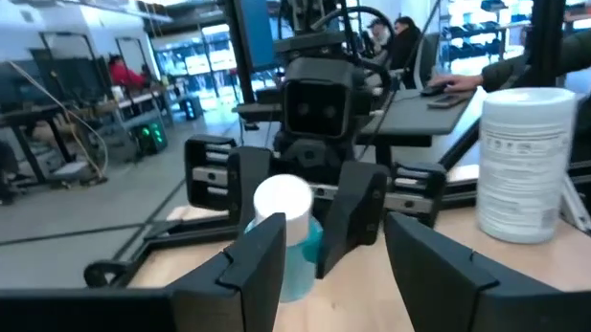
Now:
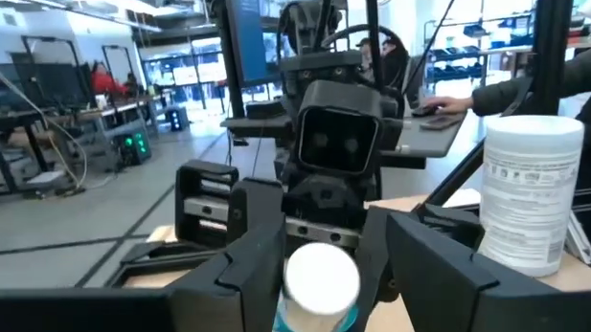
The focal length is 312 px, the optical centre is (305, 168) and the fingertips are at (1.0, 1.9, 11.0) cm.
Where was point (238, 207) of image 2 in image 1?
[234, 169]
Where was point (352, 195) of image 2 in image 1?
[333, 156]
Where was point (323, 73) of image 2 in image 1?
[310, 52]
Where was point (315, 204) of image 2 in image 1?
[301, 164]
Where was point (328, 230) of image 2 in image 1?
[313, 185]
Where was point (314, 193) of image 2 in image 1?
[299, 155]
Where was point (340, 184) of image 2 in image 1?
[321, 145]
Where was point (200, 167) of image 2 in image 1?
[203, 140]
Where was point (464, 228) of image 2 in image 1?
[432, 179]
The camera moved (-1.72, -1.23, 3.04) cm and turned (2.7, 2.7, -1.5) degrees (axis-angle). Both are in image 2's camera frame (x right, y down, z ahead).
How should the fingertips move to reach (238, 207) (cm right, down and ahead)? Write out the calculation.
Same point in image 1: (234, 169)
Lens distortion: small
Corrected for the turn = (234, 169) rotated by (-2.7, -2.7, 1.5) degrees = (218, 182)
Parallax in y = 182 - 207 = -25 px
Pixels from centre = 182 - 168 = 14 px
Depth = (focal length * move down - pixels from centre * move ahead) / parallax = (312 * (-1.23) - 14 * 3.04) / (-25) = (-383.76 - 42.56) / (-25) = -426.32 / (-25) = 17.1 cm
Right of the camera = (x - centre x) * depth / focal length = (238 - 305) * 17.1 / 312 = -3.7 cm
Down from the camera = (y - centre y) * depth / focal length = (207 - 168) * 17.1 / 312 = 2.1 cm
From the fingertips = (right, down, depth) - fingertips = (-3.7, 2.1, 17.1) - (1.0, 1.9, 11.0) = (-4.7, 0.2, 6.1) cm
If I closed now, would that point be between the fingertips? no
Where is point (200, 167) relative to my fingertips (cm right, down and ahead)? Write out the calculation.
Same point in image 1: (203, 140)
Lens distortion: small, but there's too little parallax to triangulate reliably
Depth by eye: about 20.0 cm
Right of the camera = (x - centre x) * depth / focal length = (200 - 305) * 20.0 / 312 = -6.7 cm
Down from the camera = (y - centre y) * depth / focal length = (167 - 168) * 20.0 / 312 = -0.1 cm
From the fingertips = (right, down, depth) - fingertips = (-6.7, -0.1, 20.0) - (1.0, 1.9, 11.0) = (-7.7, -2.0, 9.0) cm
If I closed now, would that point be between the fingertips? no
